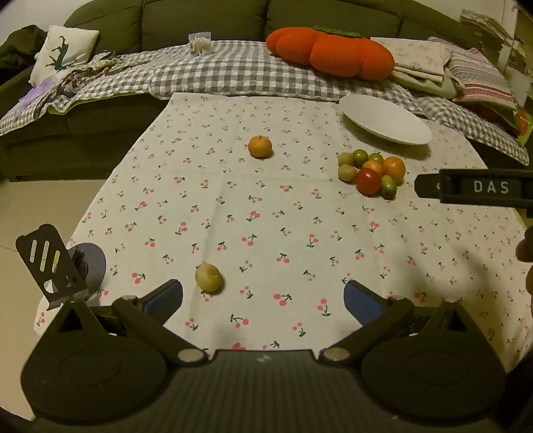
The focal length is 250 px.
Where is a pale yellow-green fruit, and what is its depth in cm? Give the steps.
Location: (208, 277)
Edge pixels: (197, 285), (218, 270)
Span in pixels = √((218 − 197)² + (285 − 270)²) = 26 px
Physical span ≈ 2.5 cm
Distance = focal length × physical span ÷ span in pixels = 250 × 2.5 ÷ 26 = 24.0 cm
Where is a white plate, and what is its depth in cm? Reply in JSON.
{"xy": [382, 118], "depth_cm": 48.8}
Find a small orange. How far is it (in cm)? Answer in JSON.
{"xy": [370, 164], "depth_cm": 33.8}
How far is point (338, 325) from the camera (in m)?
0.213
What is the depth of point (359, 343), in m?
0.065
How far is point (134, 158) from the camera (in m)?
0.370
